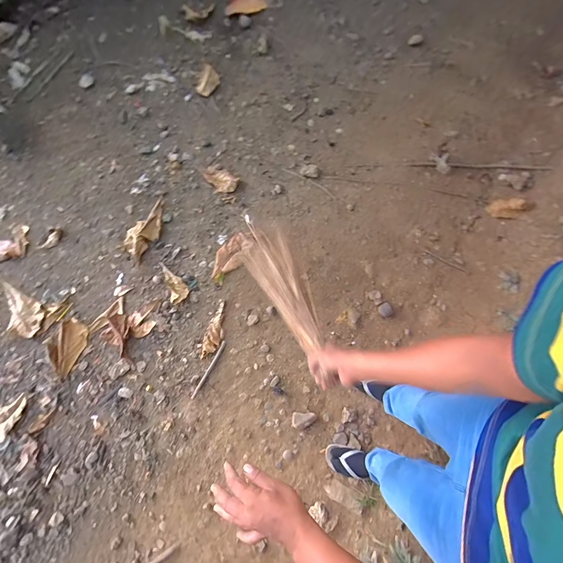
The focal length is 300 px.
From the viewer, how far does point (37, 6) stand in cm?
154.9

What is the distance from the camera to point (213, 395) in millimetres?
1151

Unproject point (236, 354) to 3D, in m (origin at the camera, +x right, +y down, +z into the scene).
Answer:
(-0.177, 0.287, 1.175)

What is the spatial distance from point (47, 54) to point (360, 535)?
8.367 feet

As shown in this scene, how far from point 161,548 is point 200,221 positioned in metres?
1.23

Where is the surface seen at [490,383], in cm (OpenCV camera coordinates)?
(25.1, 12.2, 36.1)

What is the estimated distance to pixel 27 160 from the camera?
4.655 feet

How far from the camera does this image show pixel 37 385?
1150 millimetres

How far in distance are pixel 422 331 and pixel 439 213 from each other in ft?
1.69

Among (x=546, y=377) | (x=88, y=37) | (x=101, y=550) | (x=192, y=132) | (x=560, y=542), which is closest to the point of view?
(x=560, y=542)

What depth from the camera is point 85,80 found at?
4.986 ft

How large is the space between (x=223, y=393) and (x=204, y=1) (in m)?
1.93

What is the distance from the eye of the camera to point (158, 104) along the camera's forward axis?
144.5cm

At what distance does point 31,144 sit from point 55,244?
0.55m

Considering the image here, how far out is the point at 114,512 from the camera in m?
1.07

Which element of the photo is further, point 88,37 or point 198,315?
point 88,37

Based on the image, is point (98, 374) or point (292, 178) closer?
point (98, 374)

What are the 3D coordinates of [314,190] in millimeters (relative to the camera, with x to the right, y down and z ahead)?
(146, -401, 1328)

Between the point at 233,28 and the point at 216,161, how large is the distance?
2.531 ft

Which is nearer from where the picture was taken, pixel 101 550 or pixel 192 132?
pixel 101 550

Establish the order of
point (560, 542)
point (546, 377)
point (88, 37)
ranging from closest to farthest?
point (560, 542) → point (546, 377) → point (88, 37)

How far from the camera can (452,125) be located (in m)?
1.42

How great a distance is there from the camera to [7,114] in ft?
4.49
